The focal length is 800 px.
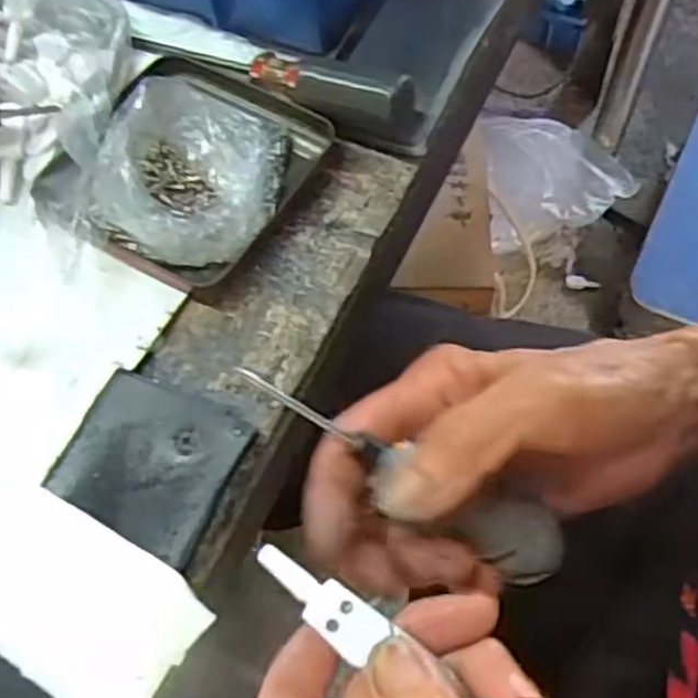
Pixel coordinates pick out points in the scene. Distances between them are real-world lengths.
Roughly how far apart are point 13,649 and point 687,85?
4.396ft

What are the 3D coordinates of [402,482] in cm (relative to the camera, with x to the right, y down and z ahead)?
(1.6, 3.9, 23.3)

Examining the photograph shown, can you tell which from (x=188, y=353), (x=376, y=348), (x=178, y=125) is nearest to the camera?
(x=188, y=353)

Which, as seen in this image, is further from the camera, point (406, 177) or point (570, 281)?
point (570, 281)

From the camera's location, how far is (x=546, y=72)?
1332 mm

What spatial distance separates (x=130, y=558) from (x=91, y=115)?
0.636ft

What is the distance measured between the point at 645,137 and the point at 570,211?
14.07 inches

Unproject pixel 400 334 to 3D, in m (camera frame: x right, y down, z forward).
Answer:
(0.025, -0.007, 0.386)

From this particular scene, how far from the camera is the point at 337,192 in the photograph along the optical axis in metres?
0.337

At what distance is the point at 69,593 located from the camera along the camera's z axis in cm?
24.2

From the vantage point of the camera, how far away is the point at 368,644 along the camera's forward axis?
20.9 centimetres

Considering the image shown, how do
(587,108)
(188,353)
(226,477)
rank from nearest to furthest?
(226,477)
(188,353)
(587,108)

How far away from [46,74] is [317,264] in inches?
6.04

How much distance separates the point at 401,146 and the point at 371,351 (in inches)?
3.73

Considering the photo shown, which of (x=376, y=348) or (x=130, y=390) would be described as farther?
(x=376, y=348)

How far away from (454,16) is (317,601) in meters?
0.285

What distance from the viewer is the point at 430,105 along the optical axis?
13.84 inches

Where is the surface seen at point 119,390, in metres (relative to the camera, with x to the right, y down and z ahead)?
(-0.081, 0.015, 0.282)

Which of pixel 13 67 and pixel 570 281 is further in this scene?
pixel 570 281

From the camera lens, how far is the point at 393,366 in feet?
1.232

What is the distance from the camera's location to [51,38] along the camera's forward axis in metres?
0.354

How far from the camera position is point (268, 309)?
0.309 metres

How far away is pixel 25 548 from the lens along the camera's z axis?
0.813 ft
